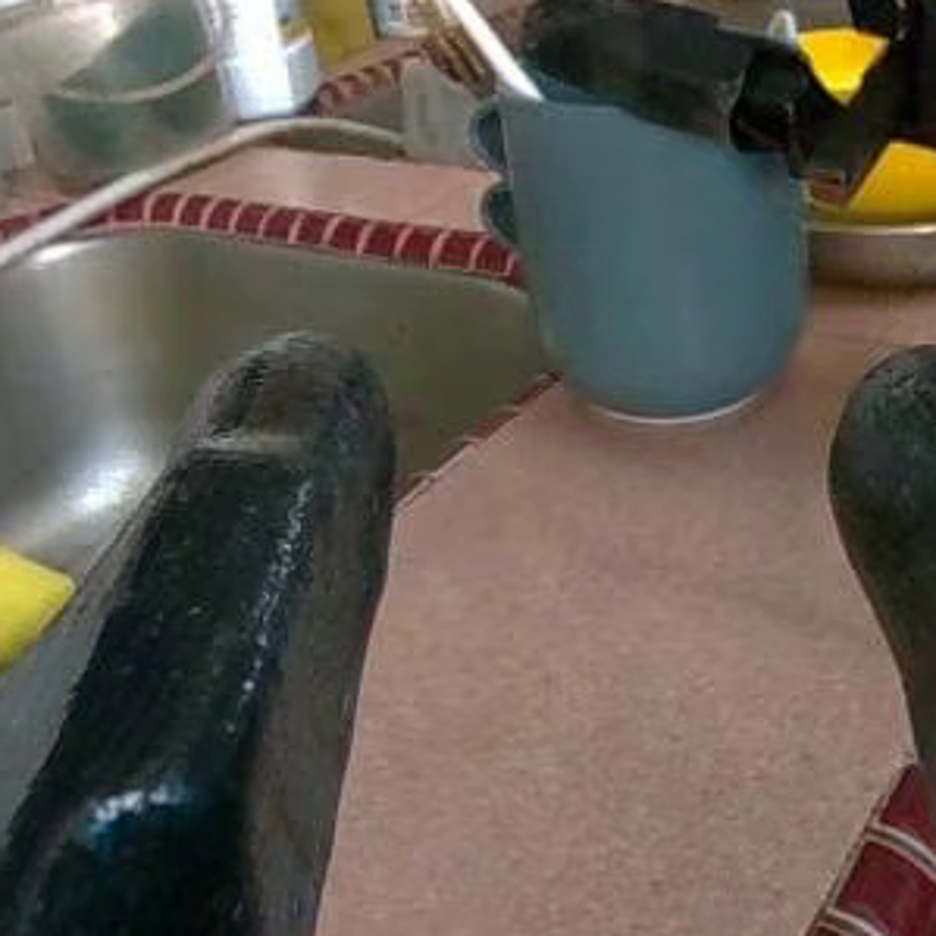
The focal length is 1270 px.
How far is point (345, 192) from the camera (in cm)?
58.5
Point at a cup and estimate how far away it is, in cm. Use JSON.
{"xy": [655, 239], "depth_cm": 32.5}
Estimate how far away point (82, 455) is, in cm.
62.3
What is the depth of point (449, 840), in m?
0.232
